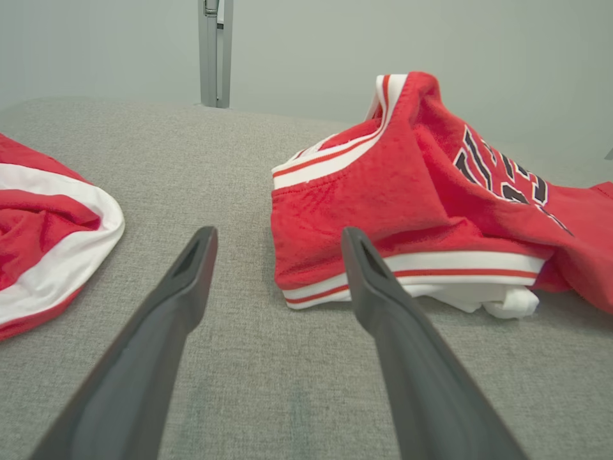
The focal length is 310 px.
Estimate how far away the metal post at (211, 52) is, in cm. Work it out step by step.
True span ≈ 6.2 cm
Endpoints: (199, 52), (231, 54)
Span in pixels = √((231 − 199)² + (54 − 52)²) = 32 px
Depth = focal length × true span ÷ span in pixels = 310 × 6.2 ÷ 32 = 60.1 cm
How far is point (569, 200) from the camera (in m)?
0.280
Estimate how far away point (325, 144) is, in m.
0.175
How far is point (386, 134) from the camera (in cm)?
14.8
